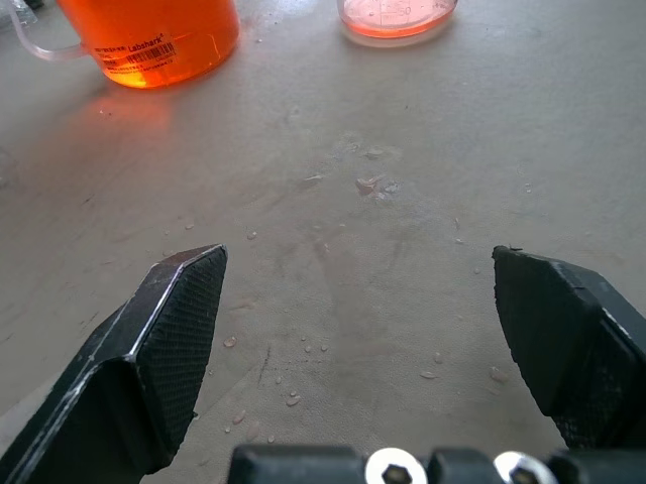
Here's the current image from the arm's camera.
Kindly provide the distance between point (x=176, y=89) and point (x=502, y=466).
A. 0.13 m B. 0.23 m C. 0.39 m D. 0.67 m
B
Point (x=249, y=364) vs point (x=176, y=89): is the first one nearer the camera?
A. No B. Yes
B
Depth to point (x=206, y=53), please.
A. 0.03 m B. 0.22 m C. 0.11 m D. 0.05 m
B
I'd like to know the distance between point (x=249, y=364) and point (x=363, y=197).
A. 0.11 m B. 0.03 m C. 0.05 m D. 0.07 m
D
